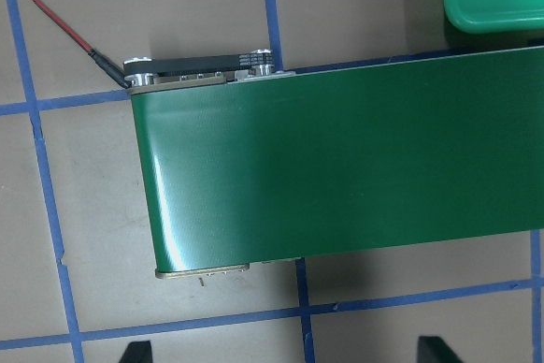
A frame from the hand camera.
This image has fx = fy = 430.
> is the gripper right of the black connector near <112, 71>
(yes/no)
Yes.
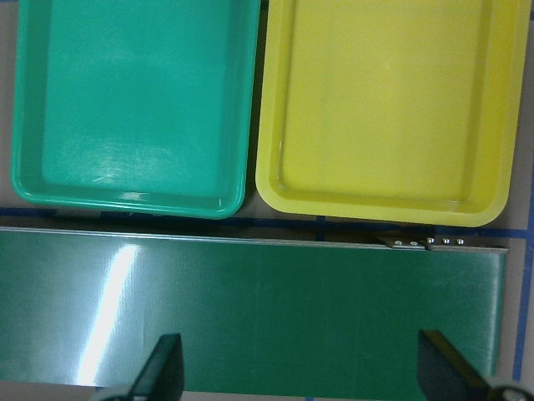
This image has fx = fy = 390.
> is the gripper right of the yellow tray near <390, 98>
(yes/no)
No.
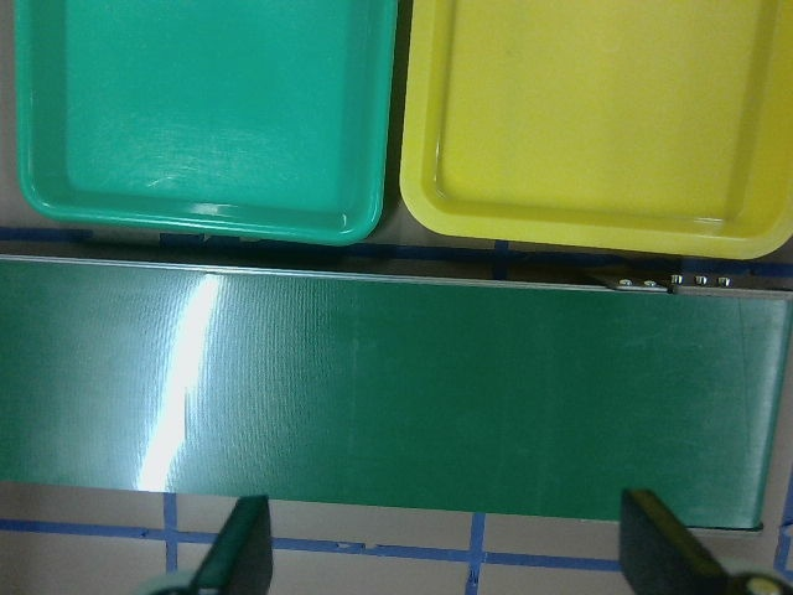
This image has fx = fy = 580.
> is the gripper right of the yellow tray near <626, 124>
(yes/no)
No.
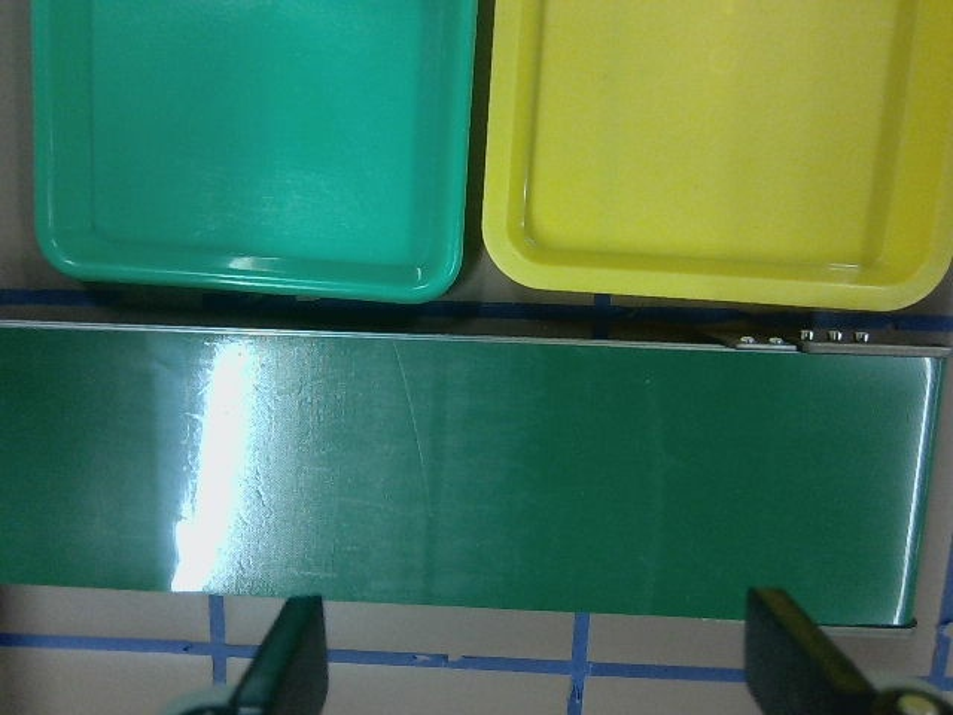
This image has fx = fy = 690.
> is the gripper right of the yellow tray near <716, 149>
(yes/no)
No.
